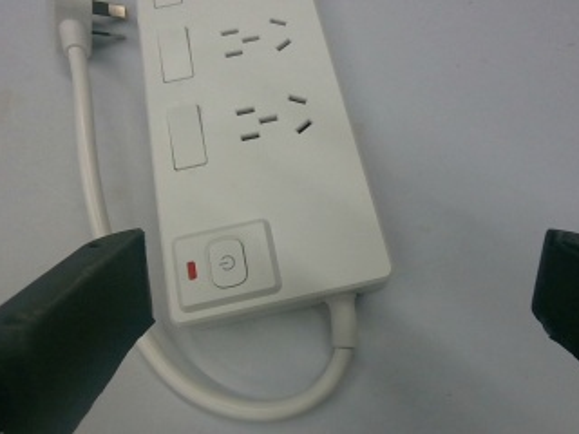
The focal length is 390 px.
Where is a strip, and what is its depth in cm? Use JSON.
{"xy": [266, 163], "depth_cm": 16.3}
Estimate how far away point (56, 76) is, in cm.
21.0
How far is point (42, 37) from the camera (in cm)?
21.8
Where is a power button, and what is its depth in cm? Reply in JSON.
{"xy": [225, 263], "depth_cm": 14.9}
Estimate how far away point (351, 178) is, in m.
0.160
